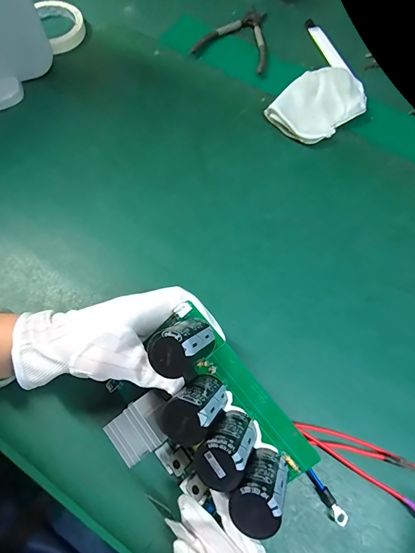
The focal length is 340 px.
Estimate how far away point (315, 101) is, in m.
0.45
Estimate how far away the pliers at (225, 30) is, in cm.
52.0
